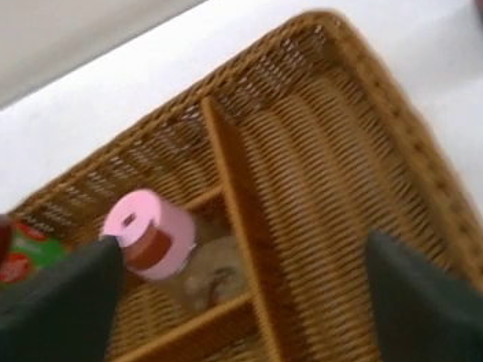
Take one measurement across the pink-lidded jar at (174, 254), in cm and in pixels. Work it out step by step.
Real size ≈ 4.8 cm
Edge pixels: (153, 283), (201, 220)
Size in pixels = sqrt((201 - 153)^2 + (283 - 220)^2) = 79 px
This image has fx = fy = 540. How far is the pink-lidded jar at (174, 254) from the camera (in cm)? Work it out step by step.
Distance from the camera = focal length * real size / size in pixels = 540 * 4.8 / 79 = 32.8 cm
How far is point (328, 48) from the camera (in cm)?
41.5
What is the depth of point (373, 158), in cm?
37.8
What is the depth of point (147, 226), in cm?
31.1
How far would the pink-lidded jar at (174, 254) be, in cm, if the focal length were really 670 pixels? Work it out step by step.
Distance from the camera = focal length * real size / size in pixels = 670 * 4.8 / 79 = 40.7 cm
